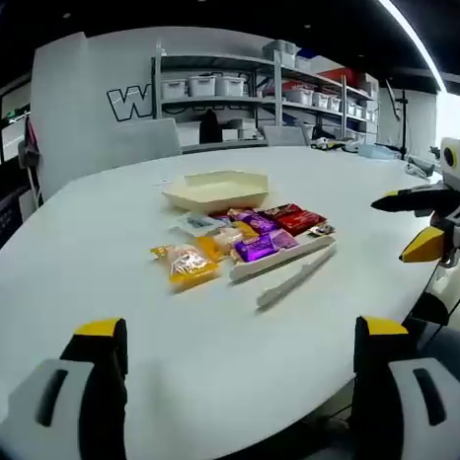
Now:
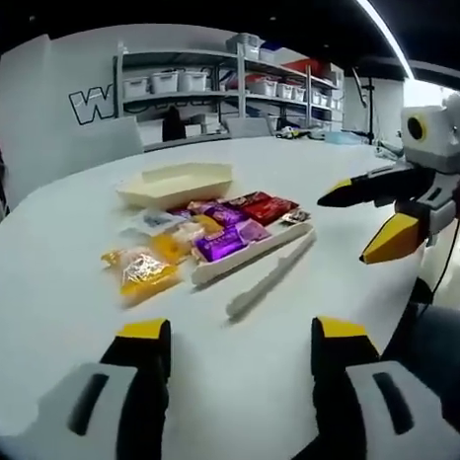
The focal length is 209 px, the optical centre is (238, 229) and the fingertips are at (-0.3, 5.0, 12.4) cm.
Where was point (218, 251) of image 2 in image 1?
[253, 254]
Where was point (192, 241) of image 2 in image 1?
[232, 244]
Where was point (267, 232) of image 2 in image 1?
[295, 241]
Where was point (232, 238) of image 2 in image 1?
[265, 244]
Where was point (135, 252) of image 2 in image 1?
[182, 248]
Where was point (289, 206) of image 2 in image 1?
[317, 220]
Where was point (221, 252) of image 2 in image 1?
[256, 255]
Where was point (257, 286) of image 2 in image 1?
[283, 285]
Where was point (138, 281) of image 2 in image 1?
[185, 273]
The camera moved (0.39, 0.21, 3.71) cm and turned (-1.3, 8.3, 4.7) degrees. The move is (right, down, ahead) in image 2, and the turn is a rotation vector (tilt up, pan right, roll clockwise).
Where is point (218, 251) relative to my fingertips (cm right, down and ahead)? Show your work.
In image 1: (253, 254)
Lens distortion: small
With the camera's turn undone = (253, 254) rotated by (1.3, -8.3, -4.7) degrees = (225, 249)
Shift in x = 225 − 218 = 7 px, too small to triangulate
Depth by eye ≈ 18.5 cm
Right of the camera = (x − centre x) × depth ÷ focal length = (218 − 238) × 18.5 ÷ 209 = -1.8 cm
Down from the camera = (y − centre y) × depth ÷ focal length = (251 − 229) × 18.5 ÷ 209 = 1.9 cm
From the fingertips = (right, down, depth) − fingertips = (-1.8, 1.9, 18.5) − (-0.3, 5.0, 12.4) = (-1.5, -3.1, 6.1) cm
Between the fingers? no
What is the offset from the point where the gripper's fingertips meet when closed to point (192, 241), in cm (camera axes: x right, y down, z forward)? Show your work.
In image 1: (232, 244)
Lens distortion: small
With the camera's turn undone = (232, 244) rotated by (1.3, -8.3, -4.7) degrees = (203, 241)
Shift in x = 203 − 192 = 11 px
Pixels from centre = 203 − 238 = -35 px
Depth = (focal length × move right − pixels from centre × move ahead) ÷ shift = (209 × 0.39 − (-35) × 3.71) ÷ 11 = (81.51 − (-129.85)) ÷ 11 = 211.36 ÷ 11 = 19.2 cm
Right of the camera = (x − centre x) × depth ÷ focal length = (192 − 238) × 19.2 ÷ 209 = -4.2 cm
Down from the camera = (y − centre y) × depth ÷ focal length = (241 − 229) × 19.2 ÷ 209 = 1.1 cm
From the fingertips = (right, down, depth) − fingertips = (-4.2, 1.1, 19.2) − (-0.3, 5.0, 12.4) = (-3.9, -3.9, 6.8) cm
Between the fingers? no
